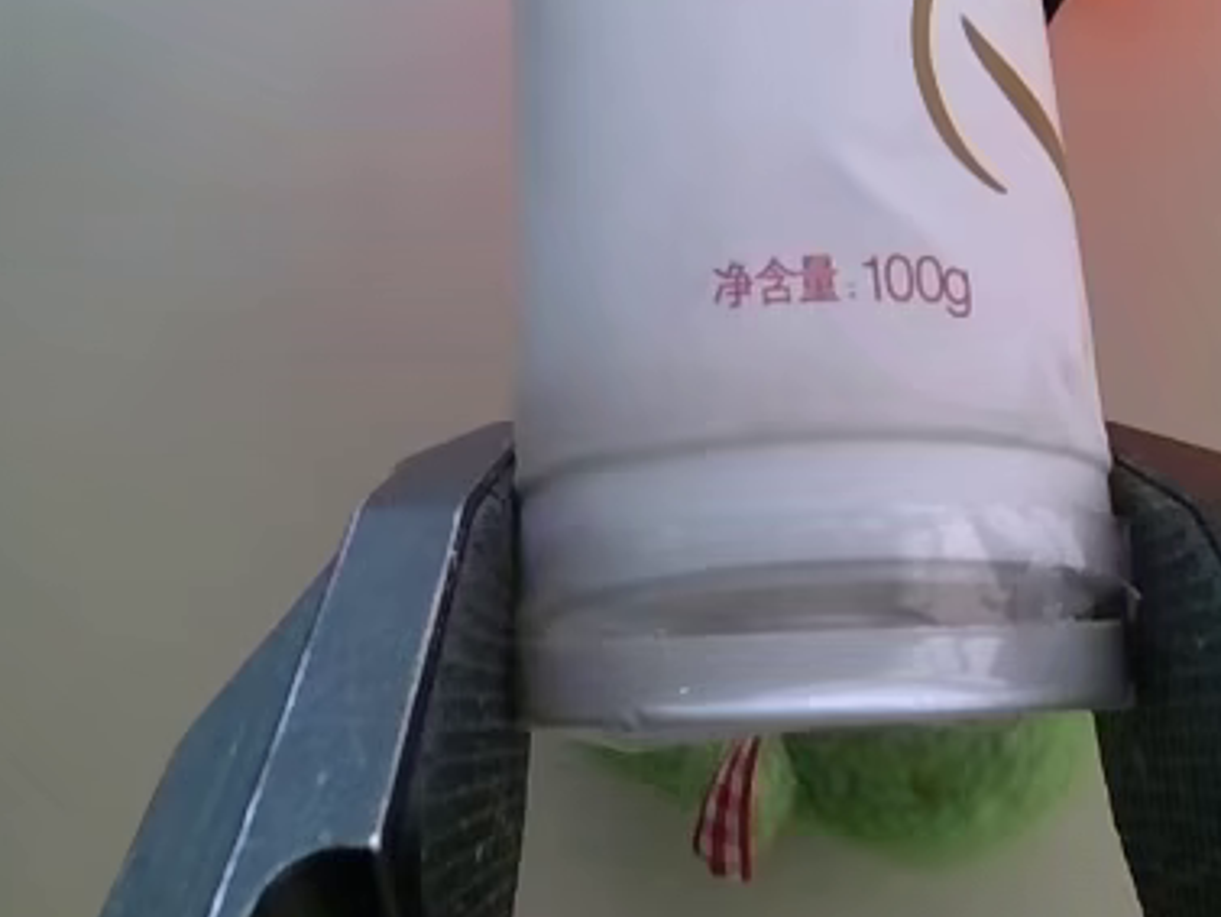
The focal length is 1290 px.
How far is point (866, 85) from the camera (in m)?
0.082
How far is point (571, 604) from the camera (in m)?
0.075
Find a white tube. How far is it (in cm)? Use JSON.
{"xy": [817, 452], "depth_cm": 7.3}
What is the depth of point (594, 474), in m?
0.077
